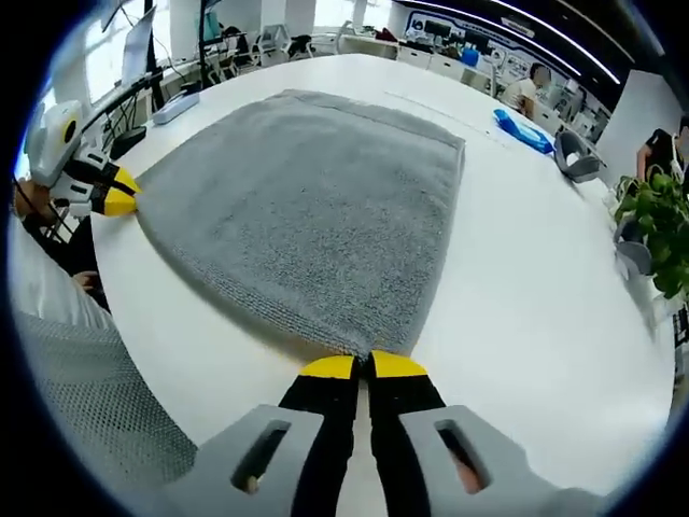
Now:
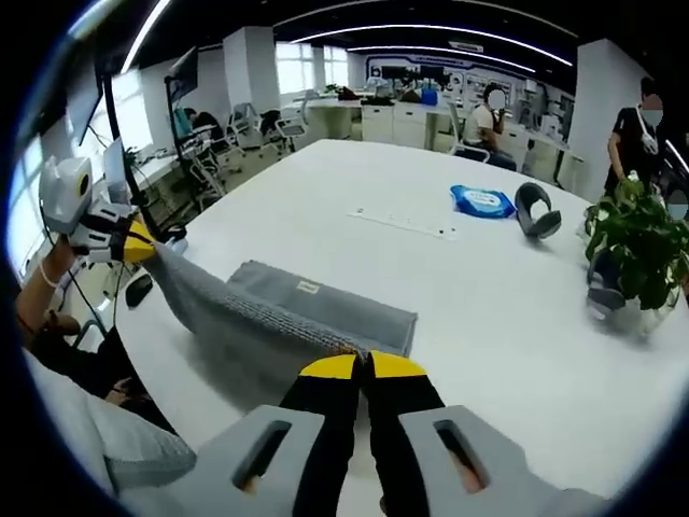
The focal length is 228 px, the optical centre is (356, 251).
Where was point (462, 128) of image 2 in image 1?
[498, 94]
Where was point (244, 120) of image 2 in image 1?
[272, 41]
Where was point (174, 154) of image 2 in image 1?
[196, 59]
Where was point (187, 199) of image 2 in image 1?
hidden
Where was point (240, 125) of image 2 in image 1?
[267, 46]
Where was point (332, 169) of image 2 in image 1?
[369, 68]
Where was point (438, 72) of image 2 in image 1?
[482, 42]
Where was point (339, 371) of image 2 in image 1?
on the gripper
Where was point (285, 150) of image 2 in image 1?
hidden
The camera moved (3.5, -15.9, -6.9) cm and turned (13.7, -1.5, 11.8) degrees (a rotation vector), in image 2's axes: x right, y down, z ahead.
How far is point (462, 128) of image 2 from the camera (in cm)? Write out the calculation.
In image 1: (498, 94)
Lens distortion: too large to triangulate
Estimated depth ~ 171.8 cm
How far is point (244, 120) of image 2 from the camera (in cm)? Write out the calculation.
In image 1: (272, 41)
Lens distortion: too large to triangulate
Estimated depth ~ 316.8 cm
